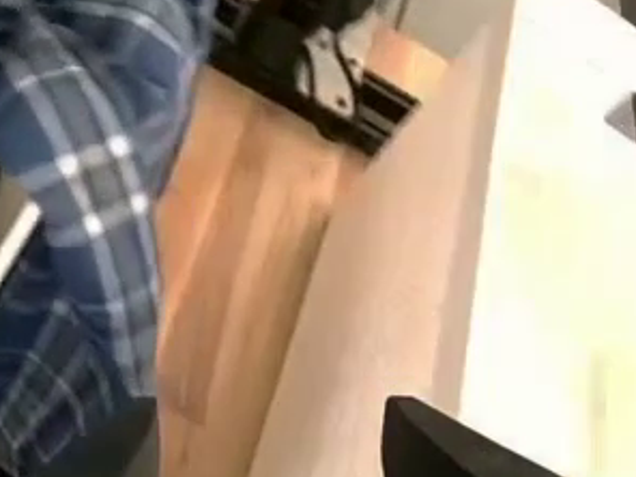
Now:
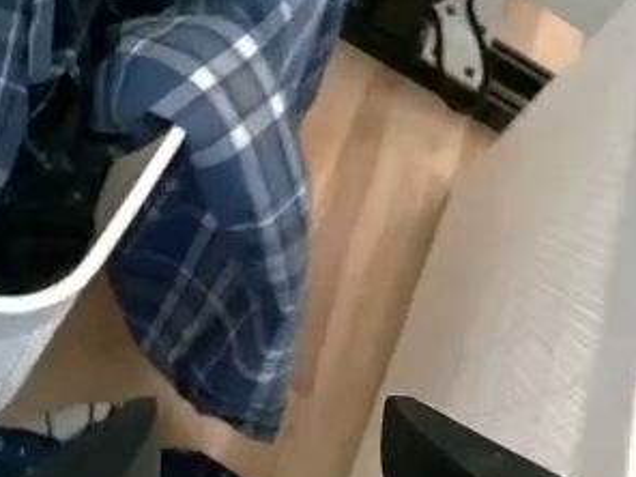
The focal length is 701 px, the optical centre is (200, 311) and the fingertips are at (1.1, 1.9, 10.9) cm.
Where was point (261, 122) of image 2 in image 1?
[117, 215]
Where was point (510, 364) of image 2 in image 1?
[373, 392]
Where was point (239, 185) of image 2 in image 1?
[91, 271]
